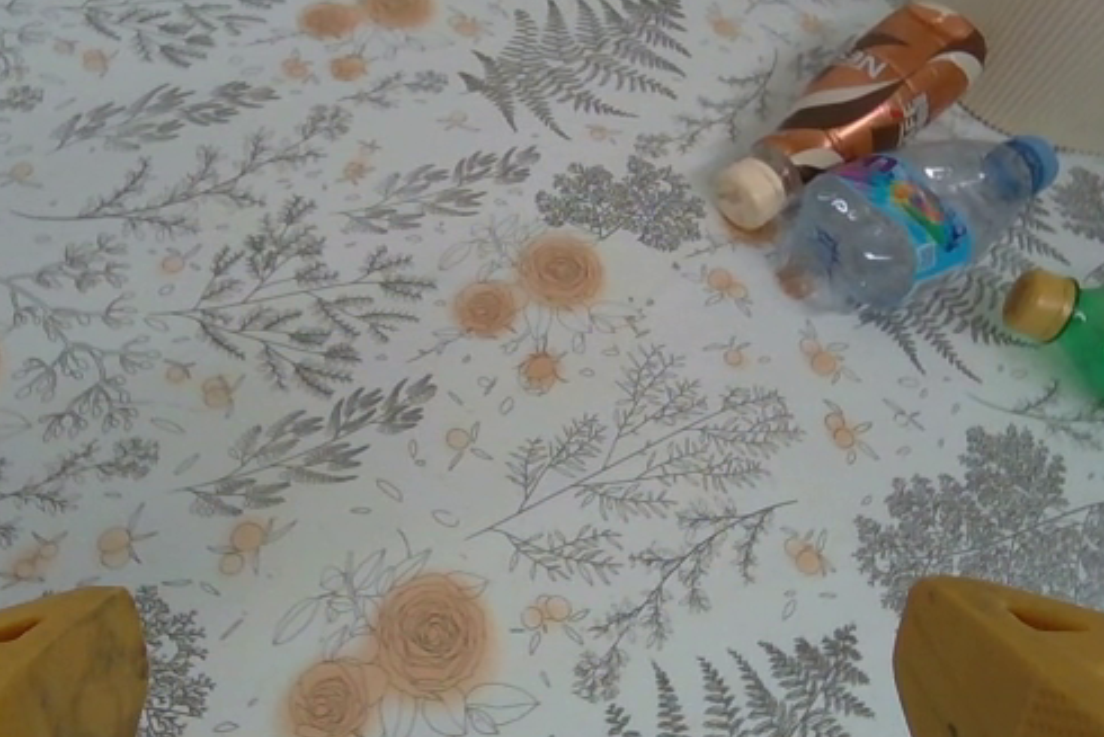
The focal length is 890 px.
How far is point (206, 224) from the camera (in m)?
0.406
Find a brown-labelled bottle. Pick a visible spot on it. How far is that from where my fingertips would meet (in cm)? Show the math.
Where the fingertips would meet: pixel (519, 628), depth ≈ 9.3 cm
Brown-labelled bottle: pixel (920, 59), depth ≈ 44.3 cm
Forward = object depth - fingertip depth = 44.3 - 9.3 = 35.0 cm
Right of the fingertips ≈ 20.9 cm
Down from the fingertips ≈ -15.5 cm
Distance = sqrt(forward^2 + right^2 + down^2) = sqrt(35.0^2 + 20.9^2 + (-15.5)^2) = 43.6 cm
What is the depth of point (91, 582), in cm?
31.8
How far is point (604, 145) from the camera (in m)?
0.464
